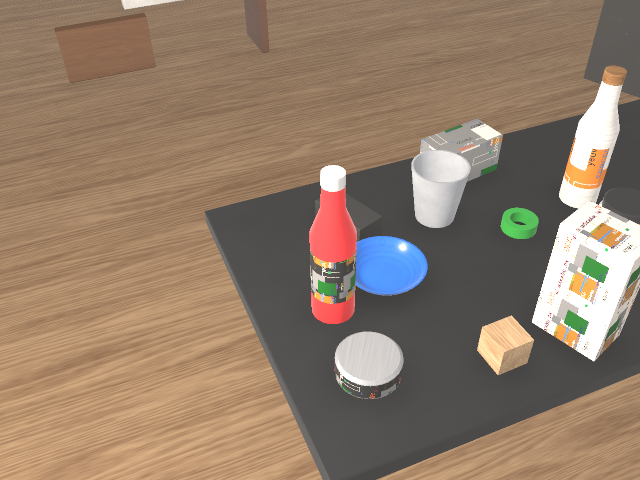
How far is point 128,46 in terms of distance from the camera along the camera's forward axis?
9.094 ft

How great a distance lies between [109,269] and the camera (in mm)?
1919

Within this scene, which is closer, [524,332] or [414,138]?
[524,332]

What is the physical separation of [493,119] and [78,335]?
5.439ft

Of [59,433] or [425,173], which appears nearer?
[425,173]

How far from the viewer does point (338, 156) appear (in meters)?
2.340

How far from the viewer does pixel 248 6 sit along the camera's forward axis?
9.748ft

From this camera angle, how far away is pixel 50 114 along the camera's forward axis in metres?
2.585

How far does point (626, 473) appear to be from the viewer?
1419 mm

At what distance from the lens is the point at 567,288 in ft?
2.724

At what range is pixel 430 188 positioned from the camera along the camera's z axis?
3.280 feet

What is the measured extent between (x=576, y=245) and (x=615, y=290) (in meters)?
0.067

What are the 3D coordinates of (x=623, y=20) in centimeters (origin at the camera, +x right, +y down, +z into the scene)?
(47.0, -34.0, 103.2)

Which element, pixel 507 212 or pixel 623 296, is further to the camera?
pixel 507 212

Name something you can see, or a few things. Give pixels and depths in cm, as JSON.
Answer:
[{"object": "box", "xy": [590, 279], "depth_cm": 79.7}, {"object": "cup", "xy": [434, 195], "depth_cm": 100.7}]

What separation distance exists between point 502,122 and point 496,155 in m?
1.426

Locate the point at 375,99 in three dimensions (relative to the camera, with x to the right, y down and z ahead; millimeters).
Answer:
(220, -557, 2639)

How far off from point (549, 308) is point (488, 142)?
357mm
